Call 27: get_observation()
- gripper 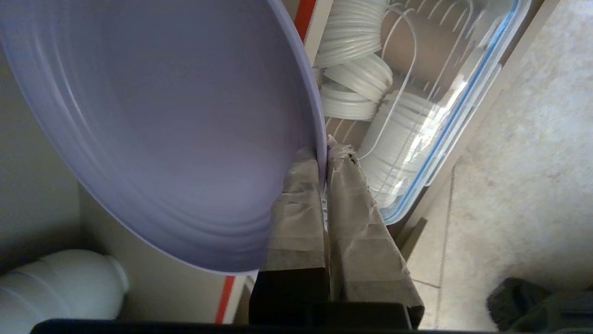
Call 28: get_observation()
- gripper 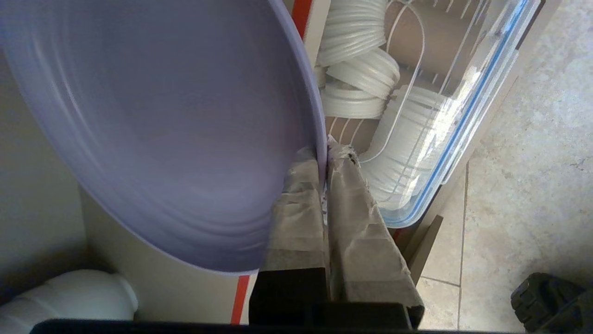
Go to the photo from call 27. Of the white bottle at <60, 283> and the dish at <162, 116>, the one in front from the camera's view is the dish.
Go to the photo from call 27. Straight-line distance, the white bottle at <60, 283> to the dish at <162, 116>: 24 cm.
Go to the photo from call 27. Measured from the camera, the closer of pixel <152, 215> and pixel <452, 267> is pixel <152, 215>.
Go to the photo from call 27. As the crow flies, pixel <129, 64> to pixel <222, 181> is 10 cm.
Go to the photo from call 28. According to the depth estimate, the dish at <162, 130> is 22 cm from the camera.
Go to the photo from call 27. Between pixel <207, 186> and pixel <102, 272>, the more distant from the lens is pixel <102, 272>.
